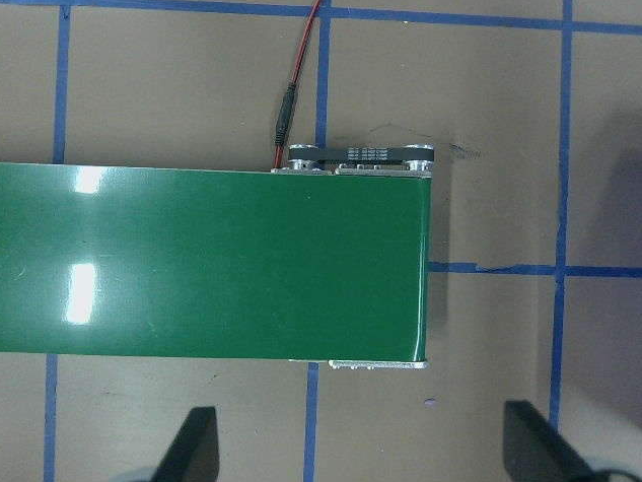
Let me know the depth of the surface at column 579, row 111.
Approximately 45.5 cm.
Locate any belt and estimate the distance from the camera (cm). Answer "N/A" if you can't see it.
column 208, row 262, 37.7 cm
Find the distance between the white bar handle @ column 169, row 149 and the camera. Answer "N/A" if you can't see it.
N/A
